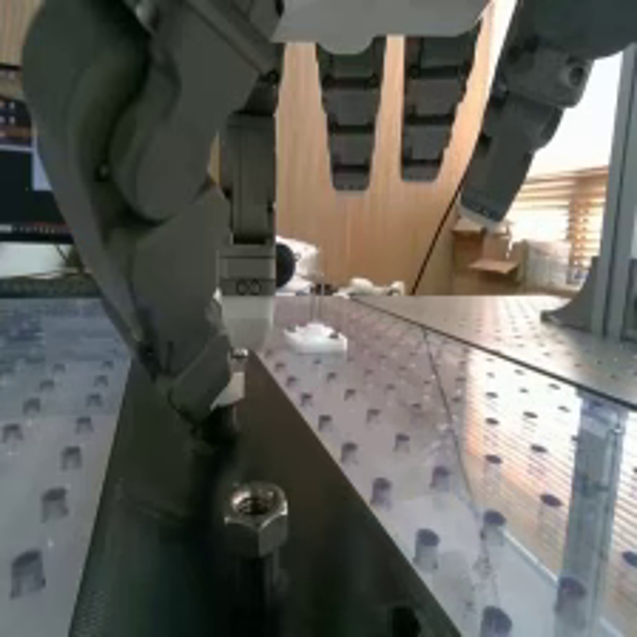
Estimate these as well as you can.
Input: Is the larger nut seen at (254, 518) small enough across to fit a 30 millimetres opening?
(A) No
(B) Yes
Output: (B)
